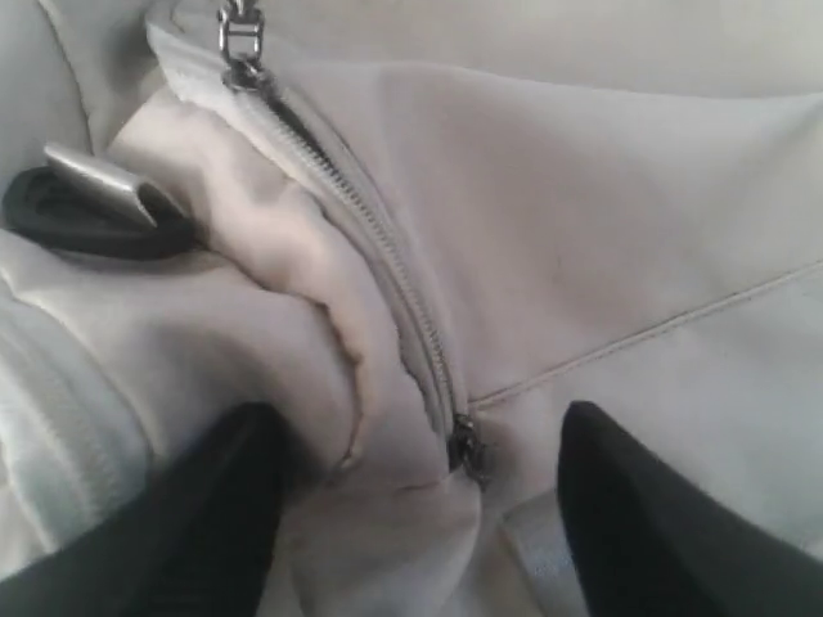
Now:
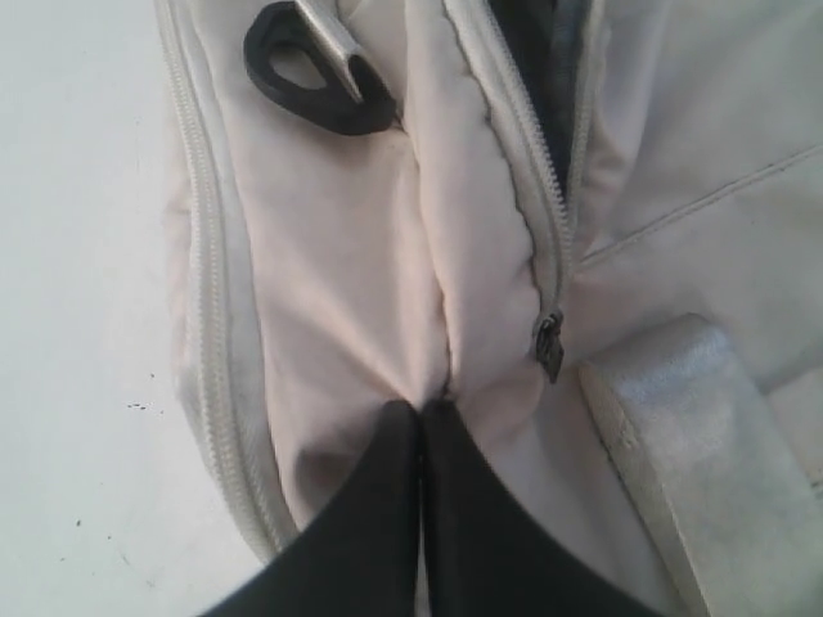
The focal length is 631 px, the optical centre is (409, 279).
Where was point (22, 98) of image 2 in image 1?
out of view
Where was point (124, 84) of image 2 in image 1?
out of view
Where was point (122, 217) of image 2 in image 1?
out of view
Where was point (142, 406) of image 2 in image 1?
out of view
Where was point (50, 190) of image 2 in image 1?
out of view
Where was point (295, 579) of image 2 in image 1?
on the gripper
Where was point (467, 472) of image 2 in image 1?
on the gripper
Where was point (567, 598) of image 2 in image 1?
on the gripper
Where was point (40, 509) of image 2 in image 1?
out of view
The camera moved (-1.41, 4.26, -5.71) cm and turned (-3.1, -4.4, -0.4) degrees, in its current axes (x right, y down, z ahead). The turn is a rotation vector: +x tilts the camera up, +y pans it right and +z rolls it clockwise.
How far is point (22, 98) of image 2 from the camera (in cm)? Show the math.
Match in image 1: out of view, so can't triangulate
Depth by eye: about 40.4 cm
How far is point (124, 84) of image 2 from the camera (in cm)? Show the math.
Match in image 1: out of view, so can't triangulate
Depth by eye: about 39.8 cm
